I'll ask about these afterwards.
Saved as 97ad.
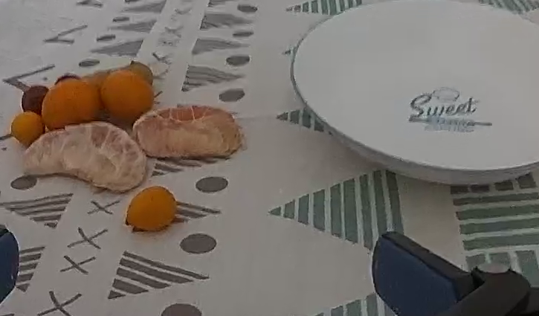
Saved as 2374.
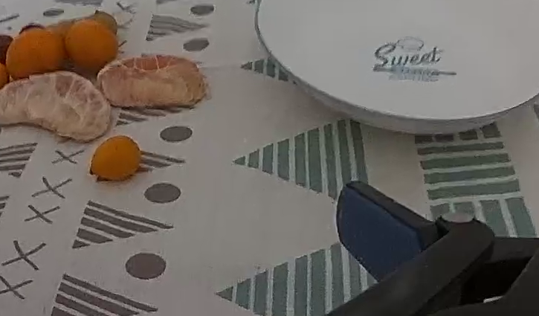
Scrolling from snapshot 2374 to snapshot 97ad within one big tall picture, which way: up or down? up
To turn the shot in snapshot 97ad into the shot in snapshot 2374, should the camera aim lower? yes
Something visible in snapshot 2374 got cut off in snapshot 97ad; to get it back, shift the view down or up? down
